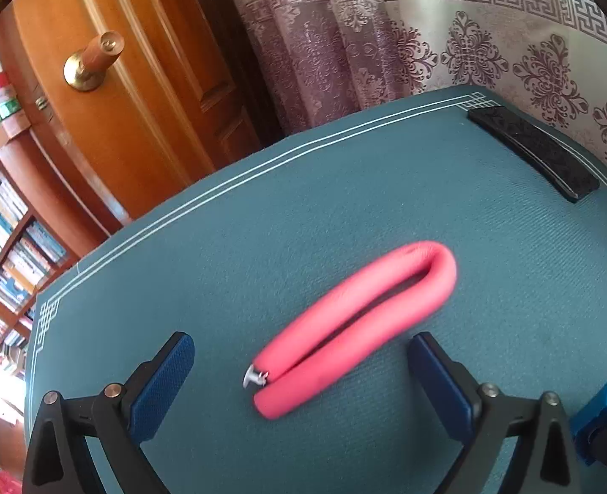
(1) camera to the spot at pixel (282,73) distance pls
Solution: 16.2 in
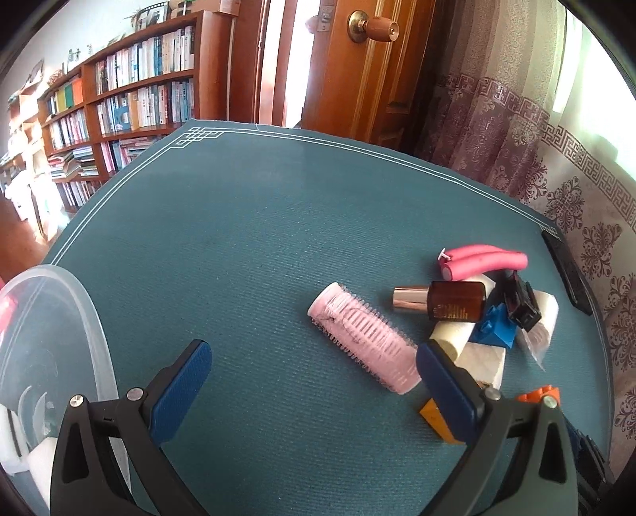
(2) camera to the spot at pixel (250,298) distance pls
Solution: 5.9 in
